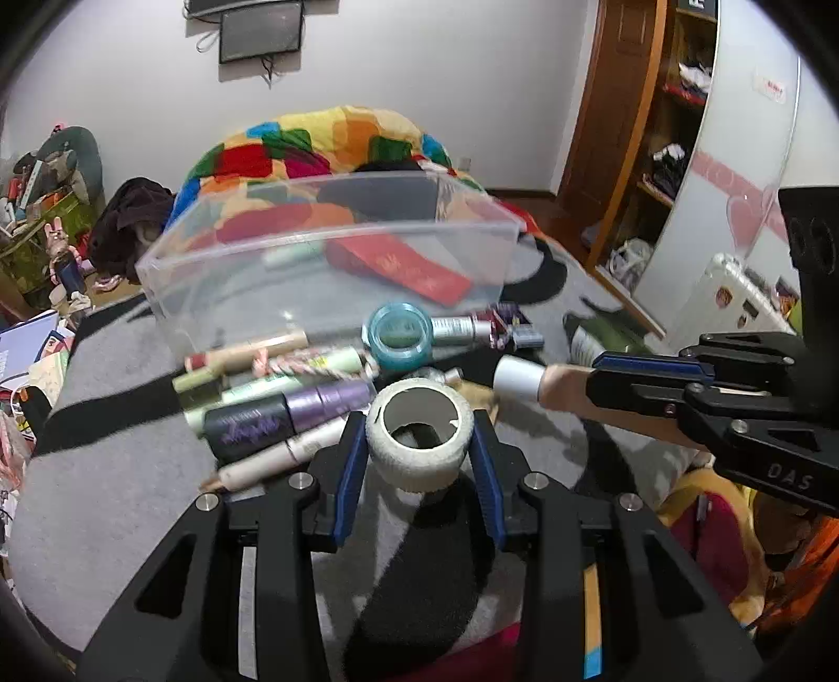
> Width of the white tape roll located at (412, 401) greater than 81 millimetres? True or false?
false
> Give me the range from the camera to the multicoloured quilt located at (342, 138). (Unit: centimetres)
Somewhere near 75.9 centimetres.
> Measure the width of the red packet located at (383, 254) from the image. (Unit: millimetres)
About 26 millimetres across.
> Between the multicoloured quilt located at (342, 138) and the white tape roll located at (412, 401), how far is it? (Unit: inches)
Best guess: 35.1 inches.
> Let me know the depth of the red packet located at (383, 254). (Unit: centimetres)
Looks like 19.0 centimetres.
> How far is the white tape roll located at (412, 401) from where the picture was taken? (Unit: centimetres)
About 12.0 centimetres from the camera.
